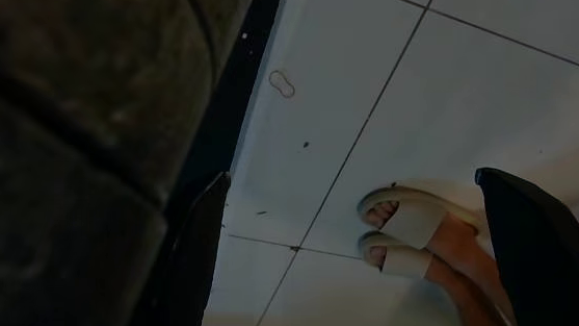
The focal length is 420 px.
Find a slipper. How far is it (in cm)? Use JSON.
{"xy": [420, 211], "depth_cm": 76.9}
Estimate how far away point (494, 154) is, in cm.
69.1
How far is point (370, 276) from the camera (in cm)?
88.9
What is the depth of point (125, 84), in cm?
5.4
